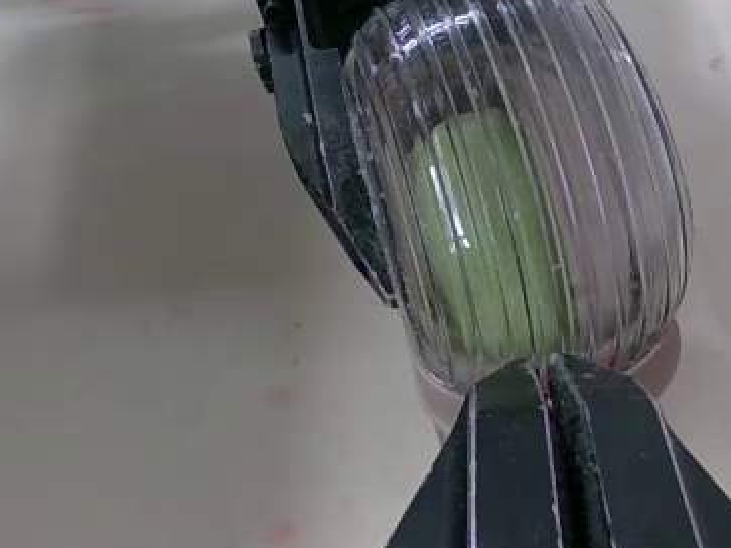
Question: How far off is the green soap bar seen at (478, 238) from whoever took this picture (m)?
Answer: 0.118 metres.

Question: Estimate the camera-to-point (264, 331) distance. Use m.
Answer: 0.220 metres.

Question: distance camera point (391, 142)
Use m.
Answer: 0.126 metres.

